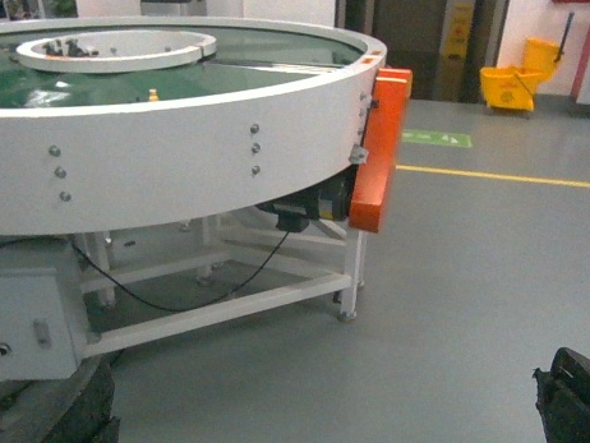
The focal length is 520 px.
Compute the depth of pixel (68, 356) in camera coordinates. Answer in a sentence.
The distance between the camera and pixel (68, 356) comes out to 1.247 meters.
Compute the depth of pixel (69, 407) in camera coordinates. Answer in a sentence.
The distance between the camera and pixel (69, 407) comes out to 0.077 meters.
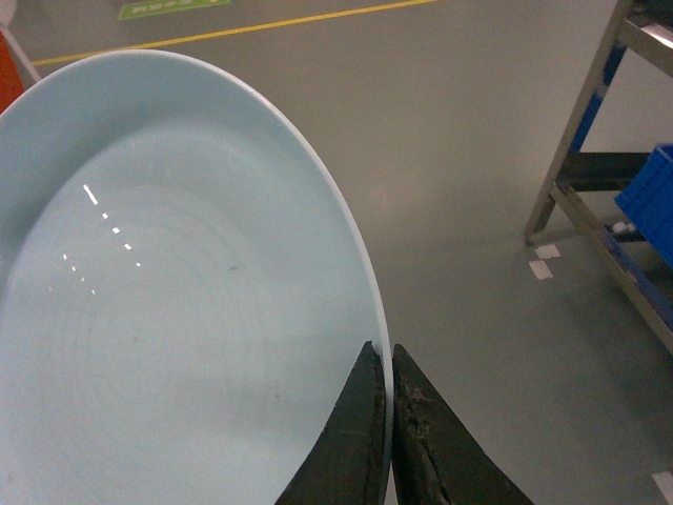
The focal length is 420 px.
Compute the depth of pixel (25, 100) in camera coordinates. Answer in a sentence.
The distance between the camera and pixel (25, 100) comes out to 0.125 meters.
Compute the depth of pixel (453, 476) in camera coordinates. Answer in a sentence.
The distance between the camera and pixel (453, 476) comes out to 0.063 meters.
